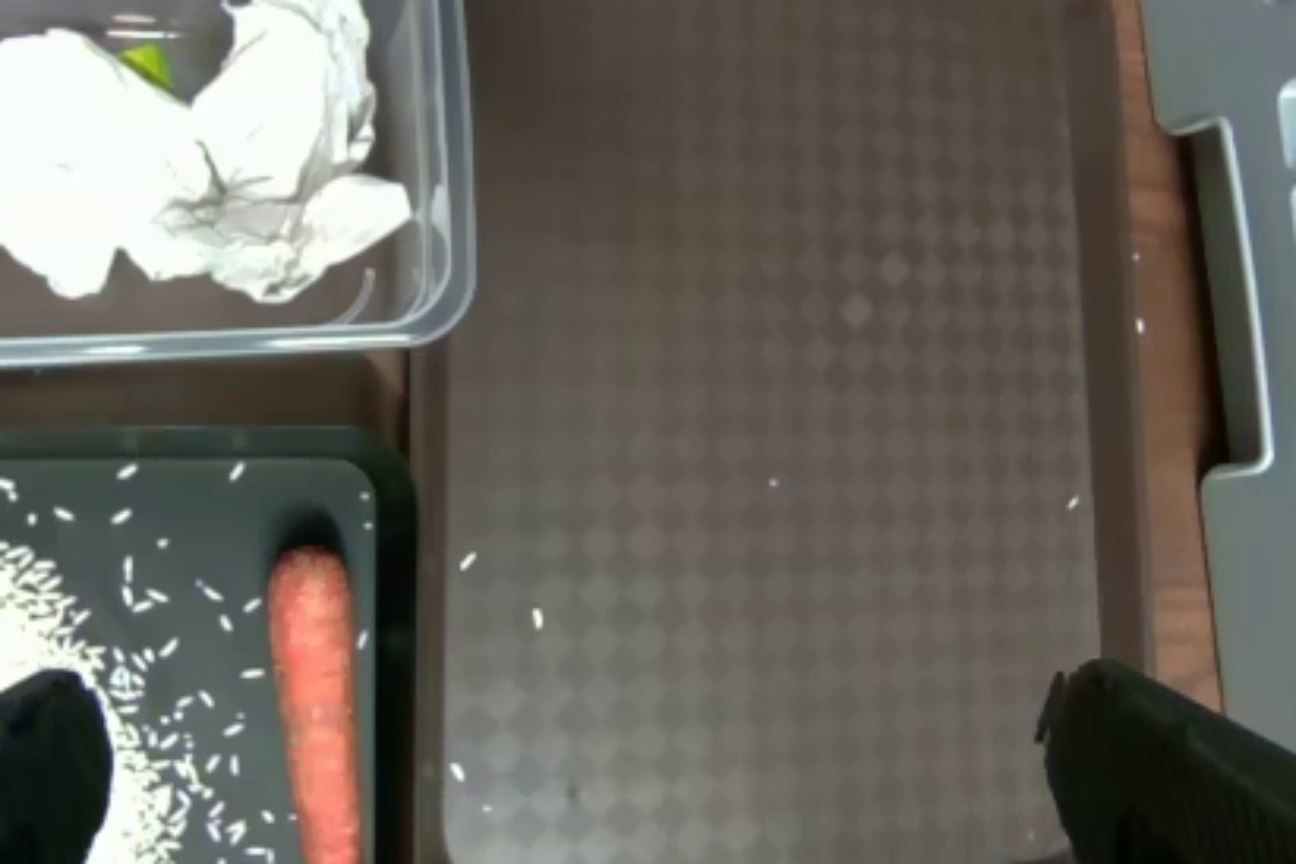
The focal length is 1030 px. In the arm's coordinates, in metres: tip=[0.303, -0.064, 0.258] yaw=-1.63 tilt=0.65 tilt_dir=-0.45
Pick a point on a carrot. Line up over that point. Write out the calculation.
Carrot: at (304, 588)
Spot straight below the gripper: (344, 560)
Error right in the image ≈ -0.015 m
Error up in the image ≈ -0.007 m
Image right, in the arm's axes = (cos(yaw), sin(yaw)) = (cos(-1.63), sin(-1.63)) = (-0.059, -0.998)
Image up, in the arm's axes = (-sin(yaw), cos(yaw)) = (0.998, -0.059)
Move = error right * image right + error up * image up = -0.015 * (-0.059, -0.998) + (-0.007) * (0.998, -0.059) = (-0.006, 0.015) m
New position = tip + move = (0.303, -0.064) + (-0.006, 0.015) = (0.297, -0.049) m
Distance to move = sqrt((-0.006)^2 + 0.015^2) = 0.016 m
Lined up already (within 0.02 m)? 0.016 < 0.02, so yes
